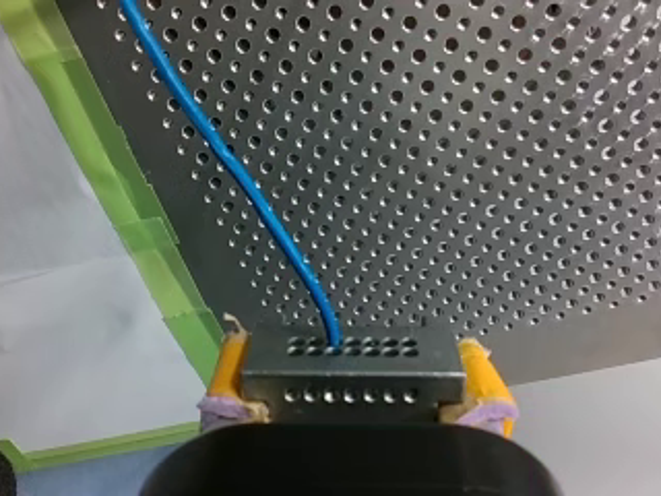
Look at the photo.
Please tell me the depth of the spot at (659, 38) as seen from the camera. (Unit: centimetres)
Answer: ~36.6cm
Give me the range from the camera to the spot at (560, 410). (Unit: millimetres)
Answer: ~557mm
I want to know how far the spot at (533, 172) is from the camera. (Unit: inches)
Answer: ~16.5in
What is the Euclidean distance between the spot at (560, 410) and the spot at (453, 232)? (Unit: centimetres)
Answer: ~22.2cm
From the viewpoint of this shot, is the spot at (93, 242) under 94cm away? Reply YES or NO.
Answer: YES
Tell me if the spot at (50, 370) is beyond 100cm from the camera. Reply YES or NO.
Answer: NO
